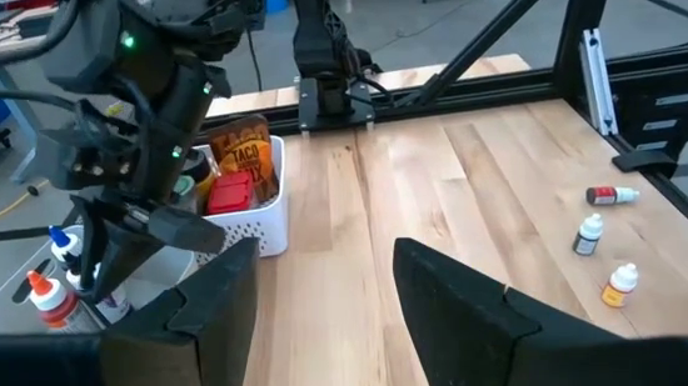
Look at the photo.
Input: what's the side-to-side gap from the fingers to the white slotted bin at pixel (262, 222)
A: 0.04 m left
B: 0.04 m right
Output: A
Input: What is the projected distance from the fingertips to the white slotted bin at pixel (262, 222) along the approach direction?
A: 1.88 m
B: 1.03 m
C: 0.57 m
D: 0.31 m
Output: D
